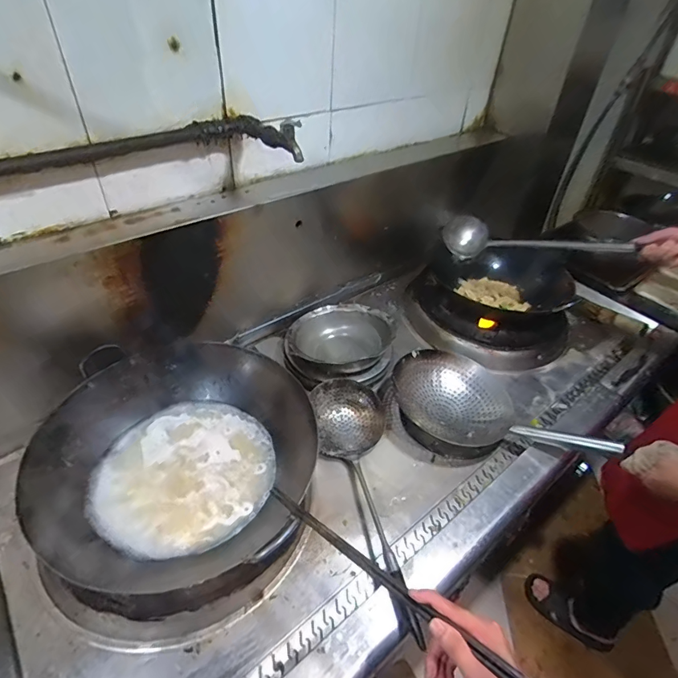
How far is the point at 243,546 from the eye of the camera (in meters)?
0.721

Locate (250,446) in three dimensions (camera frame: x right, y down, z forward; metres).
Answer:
(-0.178, 0.218, 0.862)

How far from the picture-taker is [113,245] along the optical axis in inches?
33.07

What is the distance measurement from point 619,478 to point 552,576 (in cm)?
87.1

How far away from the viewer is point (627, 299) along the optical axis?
5.397ft

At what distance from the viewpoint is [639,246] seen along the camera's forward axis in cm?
105.6

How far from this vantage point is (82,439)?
0.809m

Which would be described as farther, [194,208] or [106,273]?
[194,208]

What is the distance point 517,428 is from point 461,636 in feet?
1.946

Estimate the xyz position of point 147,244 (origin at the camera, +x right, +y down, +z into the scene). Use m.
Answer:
(-0.396, -0.196, 0.883)

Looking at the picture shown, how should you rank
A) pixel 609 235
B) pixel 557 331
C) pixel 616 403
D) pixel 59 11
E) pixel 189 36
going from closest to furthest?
pixel 59 11 < pixel 189 36 < pixel 616 403 < pixel 557 331 < pixel 609 235

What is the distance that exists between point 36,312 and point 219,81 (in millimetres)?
592

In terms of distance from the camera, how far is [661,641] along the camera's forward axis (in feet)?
4.764

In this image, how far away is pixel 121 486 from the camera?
2.582 feet

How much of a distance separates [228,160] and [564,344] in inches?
47.01

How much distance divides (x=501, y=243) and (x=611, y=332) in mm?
516

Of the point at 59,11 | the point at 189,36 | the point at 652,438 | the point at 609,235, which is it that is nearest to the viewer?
the point at 59,11

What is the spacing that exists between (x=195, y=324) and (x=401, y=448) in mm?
582

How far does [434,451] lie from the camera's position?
102.5 centimetres

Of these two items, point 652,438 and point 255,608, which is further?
point 652,438

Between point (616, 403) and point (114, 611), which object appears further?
point (616, 403)

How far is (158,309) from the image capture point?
3.142 feet

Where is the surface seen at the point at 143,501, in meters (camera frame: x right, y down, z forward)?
(-0.350, 0.292, 0.765)
